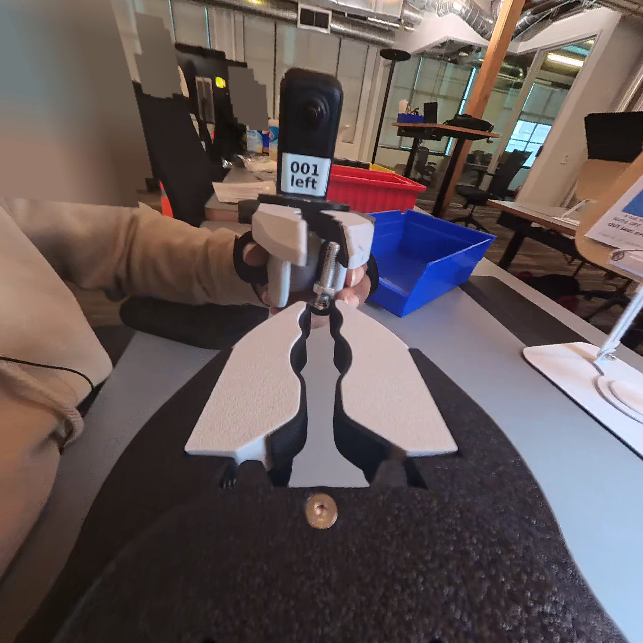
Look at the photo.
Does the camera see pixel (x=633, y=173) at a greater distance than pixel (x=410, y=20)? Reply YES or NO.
NO
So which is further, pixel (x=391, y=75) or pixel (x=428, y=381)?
pixel (x=391, y=75)
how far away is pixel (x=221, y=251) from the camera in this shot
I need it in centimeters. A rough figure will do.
~31 centimeters
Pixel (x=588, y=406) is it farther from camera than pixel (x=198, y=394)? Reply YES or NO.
YES
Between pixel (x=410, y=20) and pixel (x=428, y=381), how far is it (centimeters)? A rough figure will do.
~731 centimeters
